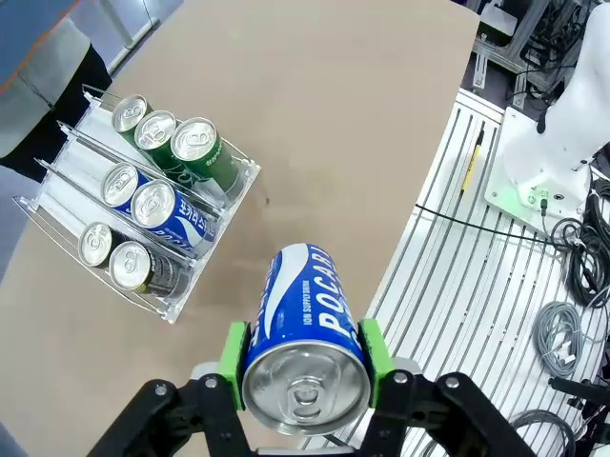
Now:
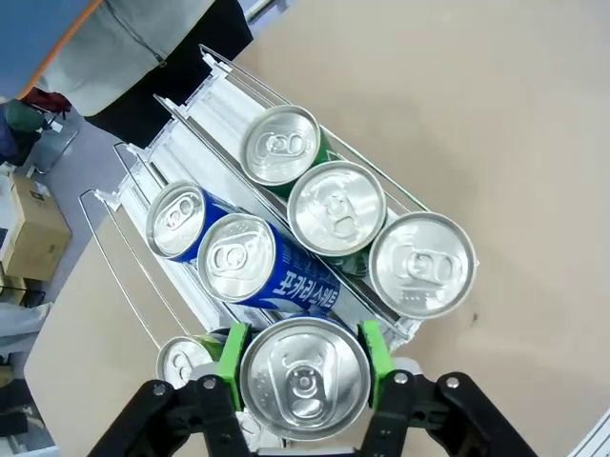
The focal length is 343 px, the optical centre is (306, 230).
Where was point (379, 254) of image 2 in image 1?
[174, 140]
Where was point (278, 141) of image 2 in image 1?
[128, 111]
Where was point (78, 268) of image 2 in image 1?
[11, 265]
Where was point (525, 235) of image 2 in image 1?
[290, 145]
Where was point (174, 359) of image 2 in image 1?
[87, 238]
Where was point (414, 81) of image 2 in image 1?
[212, 81]
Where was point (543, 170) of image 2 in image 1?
[298, 108]
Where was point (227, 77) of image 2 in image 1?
[100, 105]
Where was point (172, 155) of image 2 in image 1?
[71, 162]
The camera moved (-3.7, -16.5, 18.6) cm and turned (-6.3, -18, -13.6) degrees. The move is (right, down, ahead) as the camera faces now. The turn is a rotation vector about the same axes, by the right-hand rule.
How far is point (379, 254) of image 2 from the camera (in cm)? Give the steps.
Same point in image 1: (174, 140)
Lens distortion: too large to triangulate
Depth ≈ 16.4 cm
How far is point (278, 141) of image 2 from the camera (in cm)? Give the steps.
Same point in image 1: (128, 111)
Lens distortion: too large to triangulate
Depth ≈ 19.6 cm
